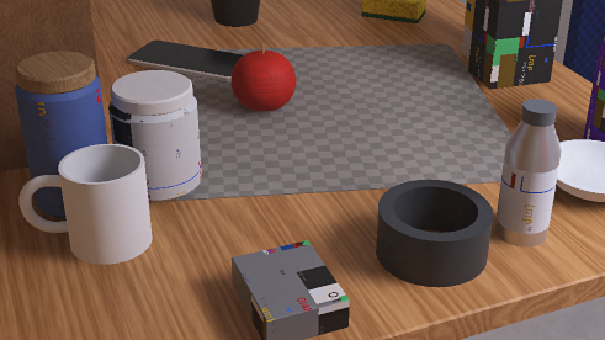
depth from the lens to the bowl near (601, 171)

894 mm.

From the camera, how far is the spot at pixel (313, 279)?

694 mm.

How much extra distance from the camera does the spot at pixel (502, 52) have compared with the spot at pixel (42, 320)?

367 mm.

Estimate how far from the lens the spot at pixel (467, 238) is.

709 mm.

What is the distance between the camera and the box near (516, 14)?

1044 mm.

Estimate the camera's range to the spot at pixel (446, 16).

1328 mm.

